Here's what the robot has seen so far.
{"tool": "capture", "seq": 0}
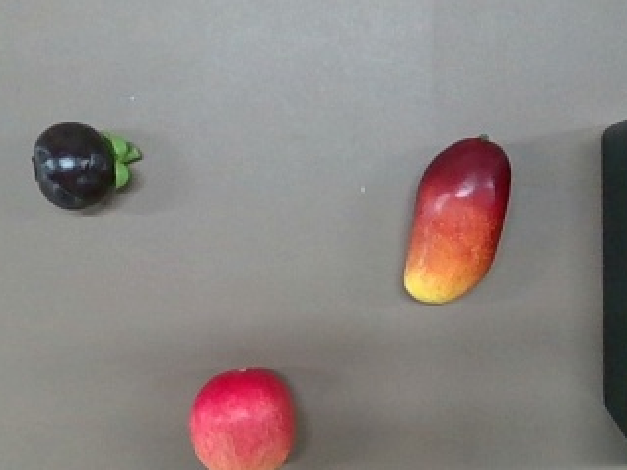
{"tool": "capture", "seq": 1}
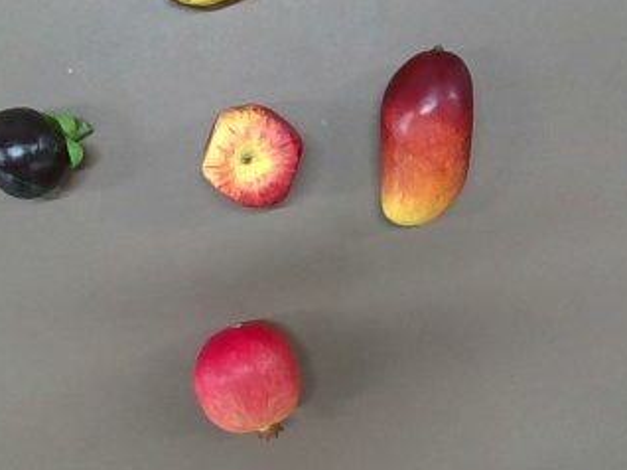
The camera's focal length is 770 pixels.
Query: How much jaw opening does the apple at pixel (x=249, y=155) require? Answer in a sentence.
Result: I'd say 0.063 metres.
